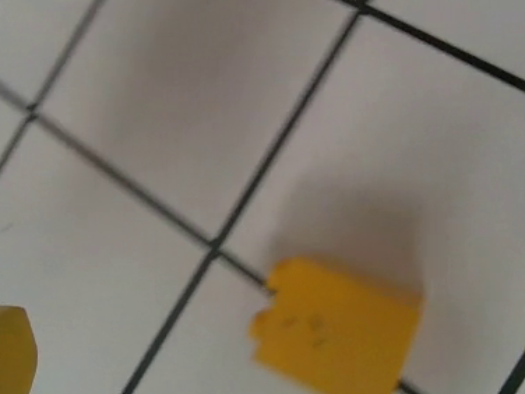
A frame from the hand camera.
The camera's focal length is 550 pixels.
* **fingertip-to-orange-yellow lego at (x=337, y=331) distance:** 6.2 centimeters
